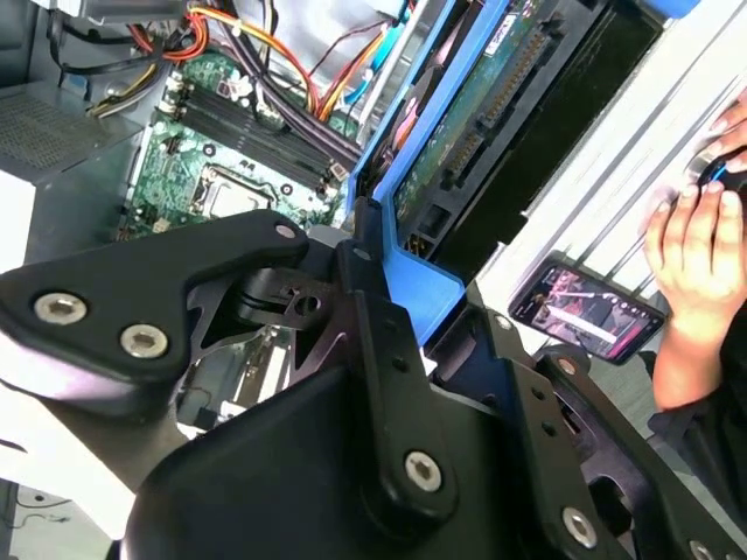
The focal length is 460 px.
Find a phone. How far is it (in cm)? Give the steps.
Pixel: (564, 303)
Endpoints: (571, 344), (603, 282)
Size in the image = √((603 − 571)² + (344 − 282)²) = 70 px
Physical size ≈ 7.8 cm
Depth = focal length × physical size / size in the image = 460 × 7.8 / 70 = 51.3 cm
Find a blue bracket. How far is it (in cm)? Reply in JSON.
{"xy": [426, 291], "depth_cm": 13.0}
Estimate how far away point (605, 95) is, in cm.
10.9
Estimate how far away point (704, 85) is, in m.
0.387
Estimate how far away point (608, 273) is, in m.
0.480
